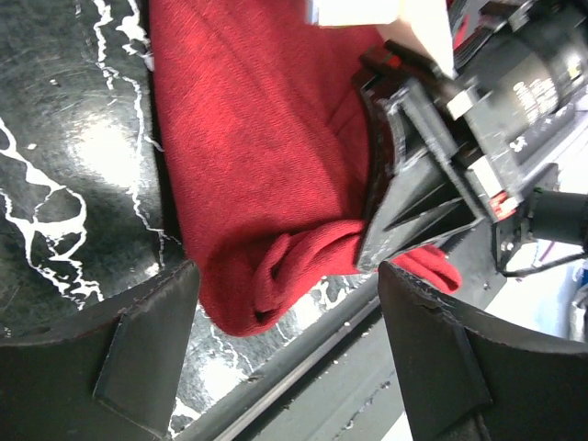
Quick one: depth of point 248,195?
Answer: 7.2 inches.
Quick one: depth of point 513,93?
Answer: 6.2 inches.
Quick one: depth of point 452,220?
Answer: 8.2 inches.
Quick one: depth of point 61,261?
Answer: 5.8 inches.
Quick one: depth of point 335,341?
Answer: 11.0 inches.
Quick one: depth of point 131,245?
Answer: 6.5 inches.
